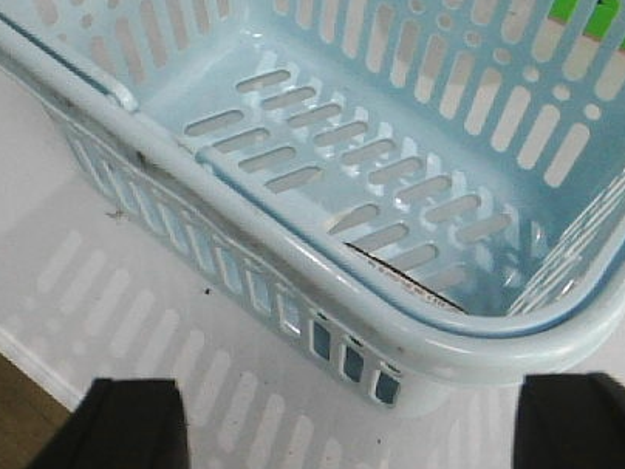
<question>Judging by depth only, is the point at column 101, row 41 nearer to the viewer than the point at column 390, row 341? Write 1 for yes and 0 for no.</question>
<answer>0</answer>
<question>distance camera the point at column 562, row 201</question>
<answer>Estimated at 44.3 cm.</answer>
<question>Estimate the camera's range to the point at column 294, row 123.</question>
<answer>Around 49.0 cm.</answer>
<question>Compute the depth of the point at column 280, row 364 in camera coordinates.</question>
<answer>The camera is 41.8 cm from the point at column 280, row 364.</answer>
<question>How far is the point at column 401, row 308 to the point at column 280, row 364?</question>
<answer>approx 19.5 cm</answer>
